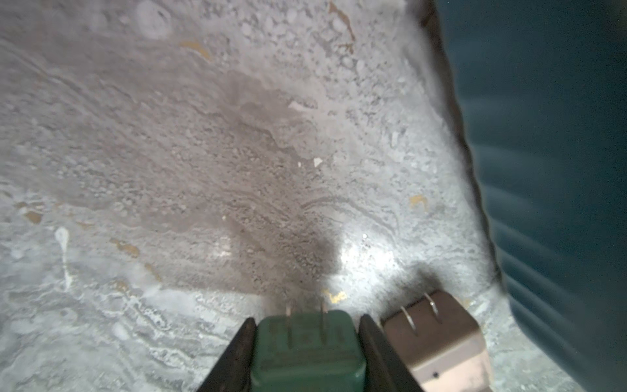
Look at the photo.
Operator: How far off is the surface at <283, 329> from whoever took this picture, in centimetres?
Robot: around 8.4 cm
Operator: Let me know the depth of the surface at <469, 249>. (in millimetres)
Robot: around 117 mm
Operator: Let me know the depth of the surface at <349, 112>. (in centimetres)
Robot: around 8.7 cm
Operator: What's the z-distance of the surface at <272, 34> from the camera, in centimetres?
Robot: around 7.5 cm
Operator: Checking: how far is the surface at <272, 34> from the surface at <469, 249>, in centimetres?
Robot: around 13.2 cm
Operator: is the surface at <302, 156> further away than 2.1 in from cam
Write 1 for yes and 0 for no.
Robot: 1
